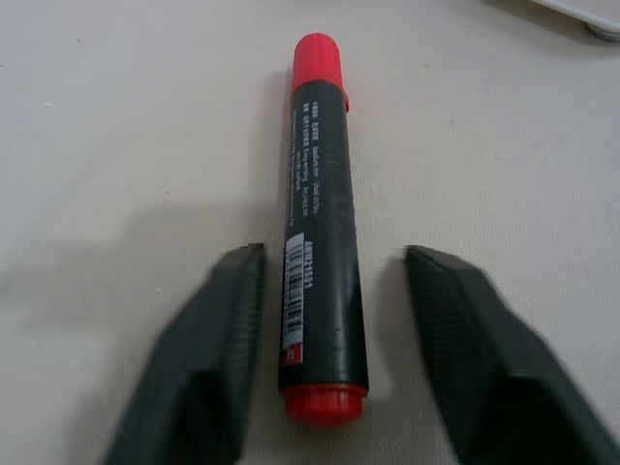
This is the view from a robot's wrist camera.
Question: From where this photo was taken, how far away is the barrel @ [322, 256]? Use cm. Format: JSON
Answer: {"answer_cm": 8.8}

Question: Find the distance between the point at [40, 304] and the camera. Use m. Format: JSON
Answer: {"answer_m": 0.098}

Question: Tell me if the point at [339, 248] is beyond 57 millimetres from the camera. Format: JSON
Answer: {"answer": true}

